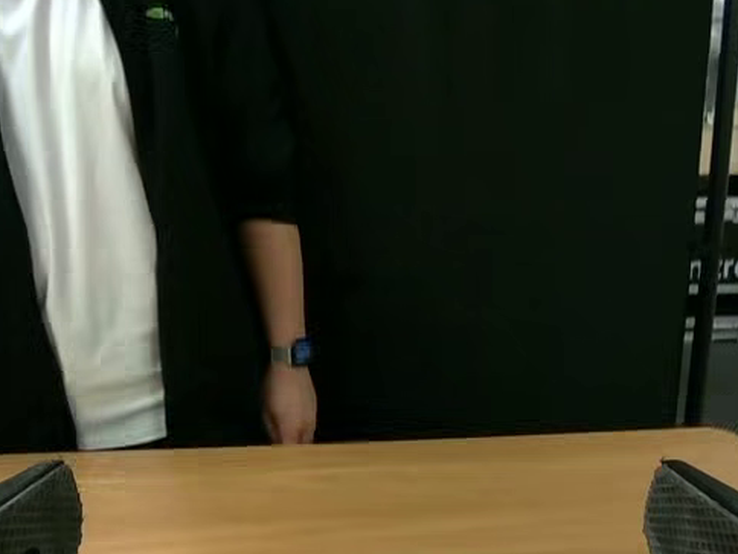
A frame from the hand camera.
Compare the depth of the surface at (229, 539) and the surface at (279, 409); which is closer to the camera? The surface at (229, 539)
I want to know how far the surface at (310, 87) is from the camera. 849 mm
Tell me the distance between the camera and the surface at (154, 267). 668 mm
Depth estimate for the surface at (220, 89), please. 669 mm
